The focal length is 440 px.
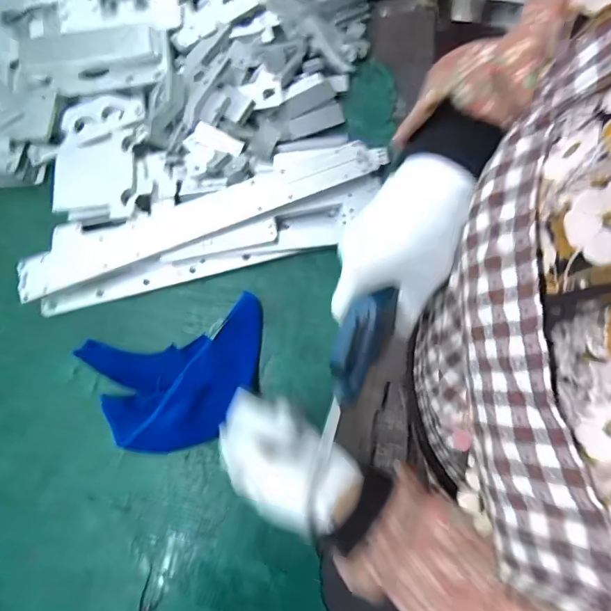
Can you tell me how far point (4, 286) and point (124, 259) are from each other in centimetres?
18.5

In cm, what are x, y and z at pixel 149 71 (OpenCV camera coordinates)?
(-21.1, -31.6, 58.8)

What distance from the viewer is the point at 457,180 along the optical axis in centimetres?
24.8

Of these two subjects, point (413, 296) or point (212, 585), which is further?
point (212, 585)

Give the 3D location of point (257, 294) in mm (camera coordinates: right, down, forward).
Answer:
(-60, -14, 551)

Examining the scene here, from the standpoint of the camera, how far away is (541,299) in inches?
7.47

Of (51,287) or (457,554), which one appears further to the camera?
(51,287)

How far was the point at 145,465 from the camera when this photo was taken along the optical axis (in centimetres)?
49.4

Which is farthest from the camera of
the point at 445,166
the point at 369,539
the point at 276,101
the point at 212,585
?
the point at 276,101

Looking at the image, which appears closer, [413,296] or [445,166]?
[445,166]

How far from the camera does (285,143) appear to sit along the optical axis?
0.585 meters

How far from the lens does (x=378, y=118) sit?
609 mm

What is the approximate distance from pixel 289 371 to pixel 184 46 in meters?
0.494

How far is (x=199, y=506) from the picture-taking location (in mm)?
482

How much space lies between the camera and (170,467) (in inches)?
19.42

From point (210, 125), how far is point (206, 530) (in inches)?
18.93

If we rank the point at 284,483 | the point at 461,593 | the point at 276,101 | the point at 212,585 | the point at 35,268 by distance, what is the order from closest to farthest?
the point at 461,593
the point at 284,483
the point at 212,585
the point at 35,268
the point at 276,101

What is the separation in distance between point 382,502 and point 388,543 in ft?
0.194

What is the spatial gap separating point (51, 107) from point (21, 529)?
0.513 m

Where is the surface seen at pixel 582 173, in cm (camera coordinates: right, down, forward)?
(11.3, -5.4, 17.8)

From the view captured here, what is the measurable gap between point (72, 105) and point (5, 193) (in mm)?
162

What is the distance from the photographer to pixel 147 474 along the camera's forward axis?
0.491 meters

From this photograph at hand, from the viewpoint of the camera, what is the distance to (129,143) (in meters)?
0.569
